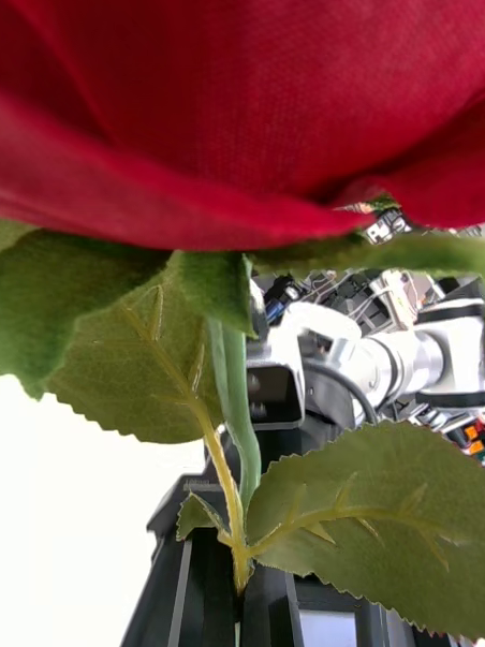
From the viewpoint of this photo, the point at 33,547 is 354 millimetres away.
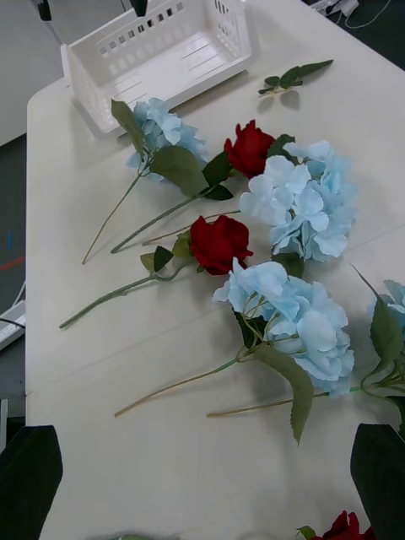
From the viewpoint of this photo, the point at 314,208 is 369 millimetres away.
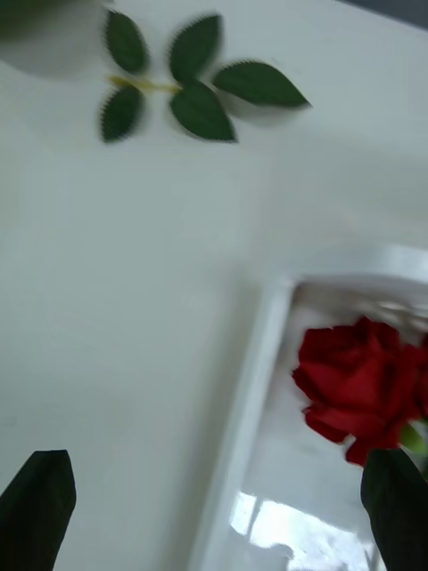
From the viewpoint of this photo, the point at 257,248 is 269 millimetres away.
